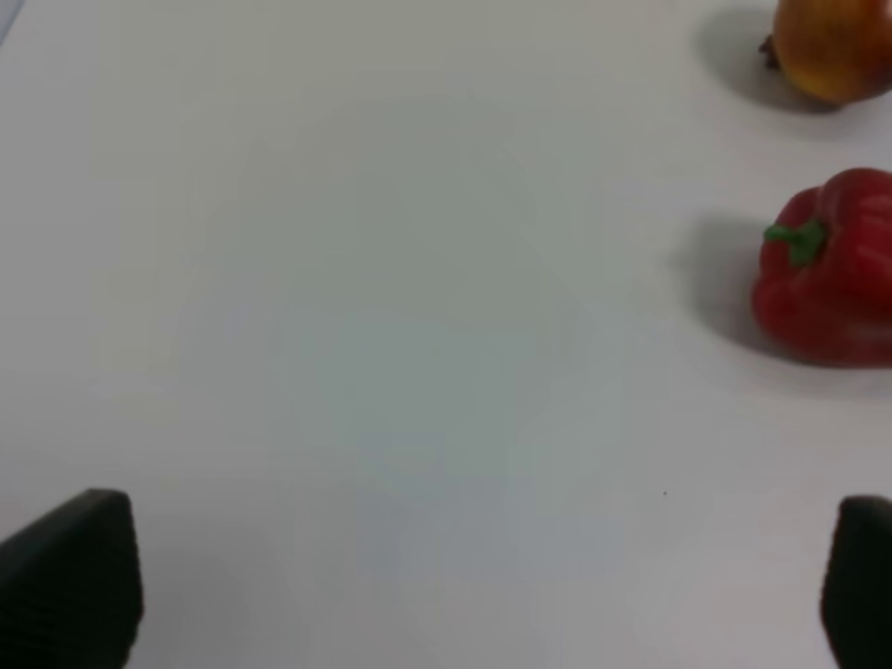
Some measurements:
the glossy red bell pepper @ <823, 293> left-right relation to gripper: right
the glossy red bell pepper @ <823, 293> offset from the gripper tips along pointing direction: 0.189 meters
